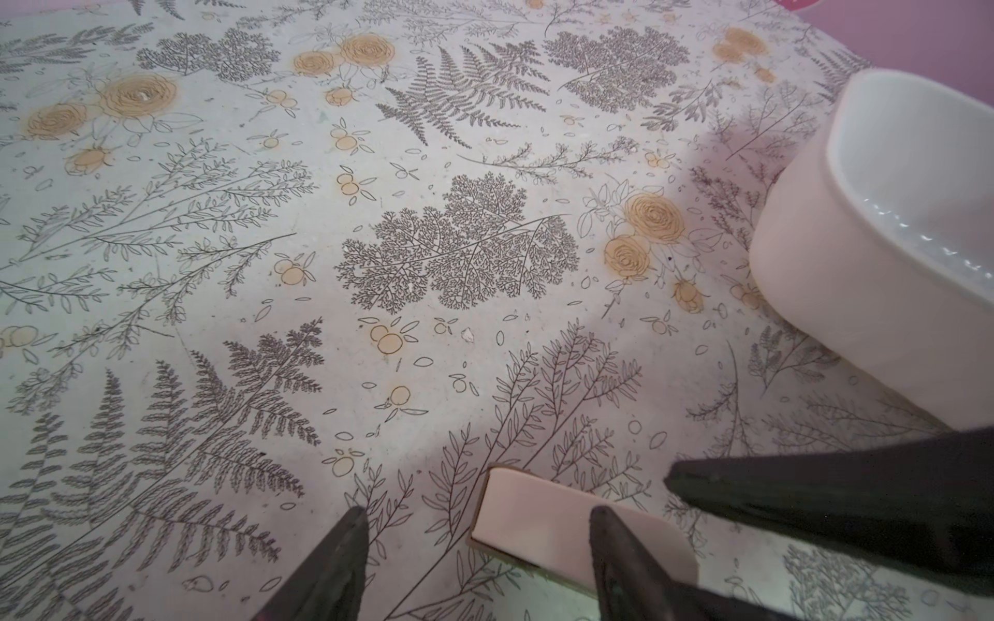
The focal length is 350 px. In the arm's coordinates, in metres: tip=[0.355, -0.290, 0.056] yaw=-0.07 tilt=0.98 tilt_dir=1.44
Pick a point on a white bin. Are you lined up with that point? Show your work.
White bin: at (871, 255)
Going straight down, the gripper lands at: (474, 527)
Offset right in the image ≈ 0.163 m
Offset up in the image ≈ 0.092 m
Image right, in the arm's axes = (cos(yaw), sin(yaw)) = (cos(-0.07), sin(-0.07)) = (0.998, -0.070)
Image up, in the arm's axes = (-sin(yaw), cos(yaw)) = (0.070, 0.998)
Move = offset right × image right + offset up × image up = 0.163 × (0.998, -0.070) + 0.092 × (0.070, 0.998) = (0.169, 0.080) m
Target = tip + move = (0.355, -0.290) + (0.169, 0.080) = (0.524, -0.210) m
Distance to move = √(0.169² + 0.080²) = 0.187 m
Lined up (within 0.02 m)? 0.187 ≥ 0.02, so no
